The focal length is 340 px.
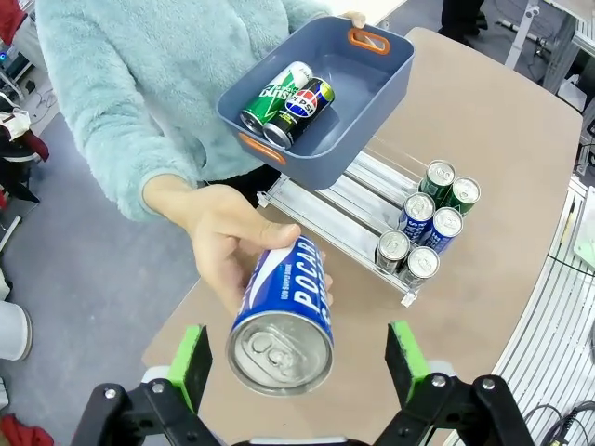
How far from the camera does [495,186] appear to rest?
662 mm

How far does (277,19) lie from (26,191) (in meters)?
2.369

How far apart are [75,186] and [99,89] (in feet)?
6.808

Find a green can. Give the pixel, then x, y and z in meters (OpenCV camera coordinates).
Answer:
(271, 93), at (-0.042, -0.201, 0.482)

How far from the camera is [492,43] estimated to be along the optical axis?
6.387 feet

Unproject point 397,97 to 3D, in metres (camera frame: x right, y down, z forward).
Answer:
(0.154, -0.203, 0.487)

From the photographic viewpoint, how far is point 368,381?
22.37 inches

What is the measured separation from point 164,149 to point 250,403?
1.605ft

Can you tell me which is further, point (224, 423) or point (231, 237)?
point (224, 423)

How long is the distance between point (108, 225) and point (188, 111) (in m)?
1.638

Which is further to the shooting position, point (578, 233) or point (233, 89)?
point (578, 233)

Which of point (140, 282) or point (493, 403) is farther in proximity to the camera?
point (140, 282)

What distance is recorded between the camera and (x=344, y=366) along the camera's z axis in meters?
0.585

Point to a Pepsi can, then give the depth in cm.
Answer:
[299, 111], 46.4 cm

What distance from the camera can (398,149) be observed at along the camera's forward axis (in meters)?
0.726

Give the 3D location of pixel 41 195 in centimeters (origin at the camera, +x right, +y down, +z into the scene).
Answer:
(-199.5, -23.2, 203.5)

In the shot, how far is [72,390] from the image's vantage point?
145.5cm

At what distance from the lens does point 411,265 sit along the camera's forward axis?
0.510 metres

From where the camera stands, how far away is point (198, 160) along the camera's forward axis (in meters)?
0.638
